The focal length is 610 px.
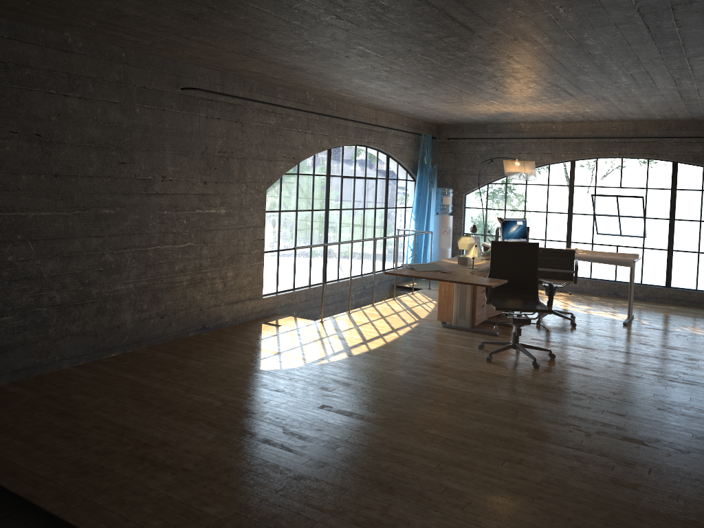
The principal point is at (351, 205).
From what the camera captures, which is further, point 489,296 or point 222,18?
point 489,296

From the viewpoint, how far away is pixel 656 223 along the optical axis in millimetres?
19065

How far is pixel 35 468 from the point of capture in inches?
120

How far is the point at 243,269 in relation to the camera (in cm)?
627

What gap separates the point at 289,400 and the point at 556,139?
6529 millimetres

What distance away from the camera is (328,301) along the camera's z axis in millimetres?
7653

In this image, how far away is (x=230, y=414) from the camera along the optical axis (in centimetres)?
384

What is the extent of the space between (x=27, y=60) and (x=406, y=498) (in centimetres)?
375

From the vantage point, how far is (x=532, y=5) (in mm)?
3375

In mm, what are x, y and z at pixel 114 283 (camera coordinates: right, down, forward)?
(-1938, 641, 4951)

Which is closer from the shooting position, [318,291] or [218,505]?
[218,505]

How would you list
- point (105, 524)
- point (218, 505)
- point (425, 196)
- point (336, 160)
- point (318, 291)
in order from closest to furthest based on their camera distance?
point (105, 524) → point (218, 505) → point (318, 291) → point (425, 196) → point (336, 160)

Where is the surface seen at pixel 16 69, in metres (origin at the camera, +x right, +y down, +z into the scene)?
(-2.31, -0.94, 4.19)

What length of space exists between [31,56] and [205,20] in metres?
1.34

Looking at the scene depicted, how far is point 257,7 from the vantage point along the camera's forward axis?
3627mm

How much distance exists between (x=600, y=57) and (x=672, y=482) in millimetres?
2945

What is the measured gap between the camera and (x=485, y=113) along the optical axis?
8.27 metres

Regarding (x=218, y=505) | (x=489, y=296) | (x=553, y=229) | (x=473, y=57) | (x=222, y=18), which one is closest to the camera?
(x=218, y=505)

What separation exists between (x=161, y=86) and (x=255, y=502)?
11.9ft

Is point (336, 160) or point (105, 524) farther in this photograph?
point (336, 160)

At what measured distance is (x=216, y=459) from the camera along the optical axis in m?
3.22

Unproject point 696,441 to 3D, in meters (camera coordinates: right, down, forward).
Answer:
(2.10, 1.44, 3.71)

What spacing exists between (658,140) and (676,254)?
11091 mm
